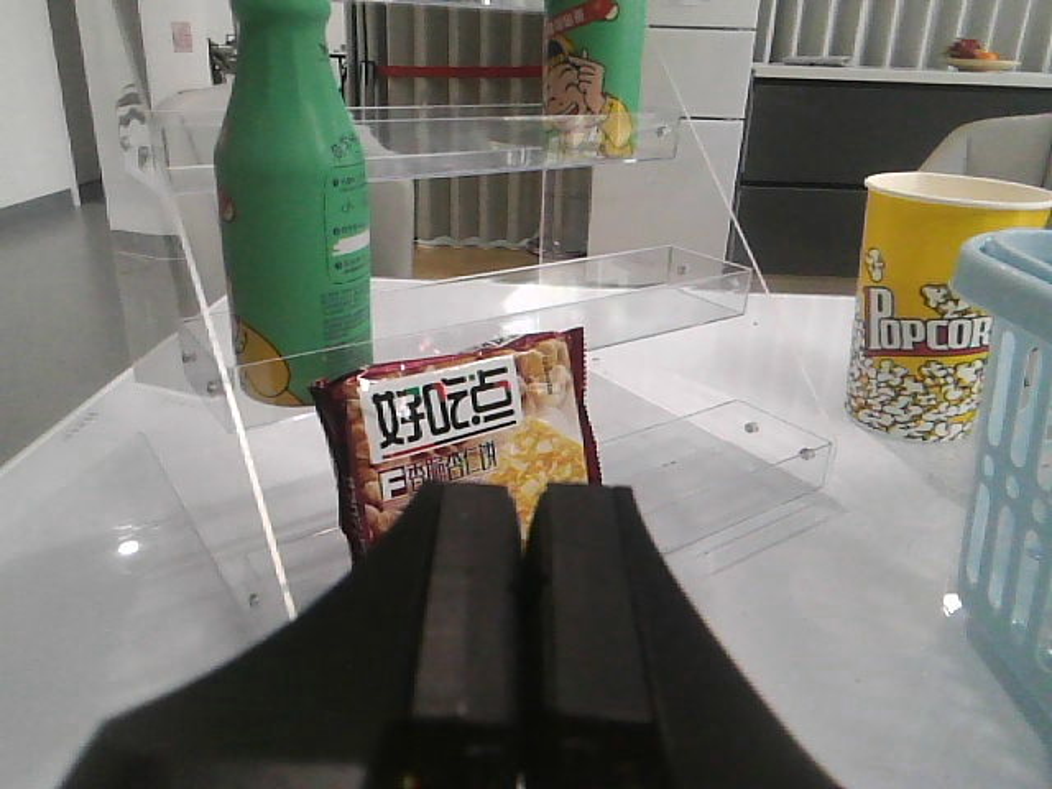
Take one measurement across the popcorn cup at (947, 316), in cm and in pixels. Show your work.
True size ≈ 19.5 cm
Opposite edges: (936, 439), (960, 176)
Apparent size = √((960 − 936)² + (439 − 176)²) = 264 px
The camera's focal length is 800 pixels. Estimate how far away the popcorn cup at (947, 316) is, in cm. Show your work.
Distance = focal length × true size / apparent size = 800 × 19.5 / 264 = 59.1 cm
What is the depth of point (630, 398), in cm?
64.9
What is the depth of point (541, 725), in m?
0.07
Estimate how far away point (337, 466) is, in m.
0.35
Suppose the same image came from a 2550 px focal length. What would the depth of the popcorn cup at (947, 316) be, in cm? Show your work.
Distance = focal length × true size / apparent size = 2550 × 19.5 / 264 = 188.4 cm
